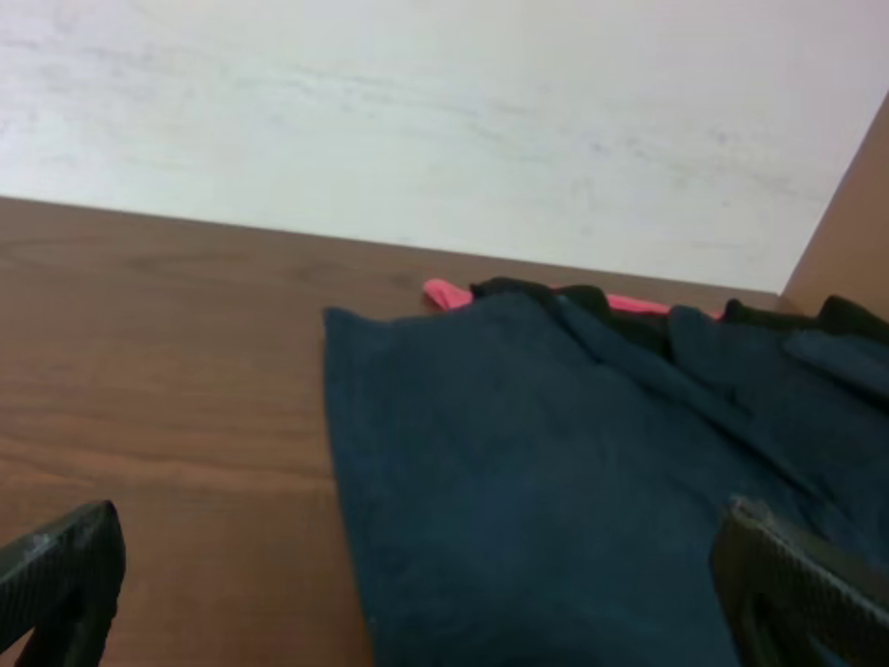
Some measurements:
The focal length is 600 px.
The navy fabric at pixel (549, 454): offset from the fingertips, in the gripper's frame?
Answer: right 79 mm, down 143 mm and forward 221 mm
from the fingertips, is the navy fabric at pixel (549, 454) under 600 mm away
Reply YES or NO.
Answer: YES
